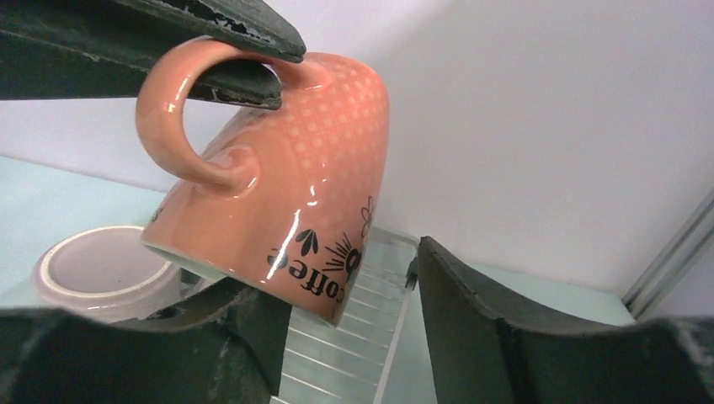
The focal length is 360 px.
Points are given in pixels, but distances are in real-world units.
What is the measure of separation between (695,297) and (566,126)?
13.10 inches

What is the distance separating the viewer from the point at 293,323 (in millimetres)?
435

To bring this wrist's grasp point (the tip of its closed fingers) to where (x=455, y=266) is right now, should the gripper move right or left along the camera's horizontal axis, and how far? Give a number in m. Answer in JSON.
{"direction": "right", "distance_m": 0.030}

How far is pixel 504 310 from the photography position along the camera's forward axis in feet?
0.25

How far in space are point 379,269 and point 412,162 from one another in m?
0.17

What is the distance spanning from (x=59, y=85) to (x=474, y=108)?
469mm

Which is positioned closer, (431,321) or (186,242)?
(186,242)

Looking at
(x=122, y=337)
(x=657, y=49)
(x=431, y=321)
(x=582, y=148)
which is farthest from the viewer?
(x=582, y=148)

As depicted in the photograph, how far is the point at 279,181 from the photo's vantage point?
0.321 feet

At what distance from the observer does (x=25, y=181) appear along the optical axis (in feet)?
1.81

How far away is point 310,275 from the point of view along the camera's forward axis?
0.326 feet

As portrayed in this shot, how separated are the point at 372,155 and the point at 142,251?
0.912 ft

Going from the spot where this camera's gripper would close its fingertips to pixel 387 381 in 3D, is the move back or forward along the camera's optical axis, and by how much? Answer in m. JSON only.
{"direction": "forward", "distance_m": 0.245}

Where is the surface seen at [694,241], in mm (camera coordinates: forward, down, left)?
(540, 59, -502)

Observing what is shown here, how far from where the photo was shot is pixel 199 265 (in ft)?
0.31

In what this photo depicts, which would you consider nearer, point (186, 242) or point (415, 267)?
point (186, 242)

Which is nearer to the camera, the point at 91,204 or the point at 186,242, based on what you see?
the point at 186,242

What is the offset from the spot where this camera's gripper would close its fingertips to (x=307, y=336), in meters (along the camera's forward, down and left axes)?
(0.274, 0.140, 0.060)

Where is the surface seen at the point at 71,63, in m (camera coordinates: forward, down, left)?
(0.076, -0.029, 0.061)

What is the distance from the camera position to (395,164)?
1.753ft

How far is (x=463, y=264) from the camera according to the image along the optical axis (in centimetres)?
11.2

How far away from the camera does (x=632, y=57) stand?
0.43 m

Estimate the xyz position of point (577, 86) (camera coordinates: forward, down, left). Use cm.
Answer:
(45.5, -14.7, -27.5)

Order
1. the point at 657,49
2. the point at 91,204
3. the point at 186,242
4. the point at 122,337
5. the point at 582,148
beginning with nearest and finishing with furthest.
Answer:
the point at 122,337, the point at 186,242, the point at 657,49, the point at 582,148, the point at 91,204

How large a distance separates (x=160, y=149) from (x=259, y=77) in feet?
0.11

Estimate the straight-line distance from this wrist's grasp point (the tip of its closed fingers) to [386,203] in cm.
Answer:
42.1

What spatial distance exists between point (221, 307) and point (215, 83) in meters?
0.05
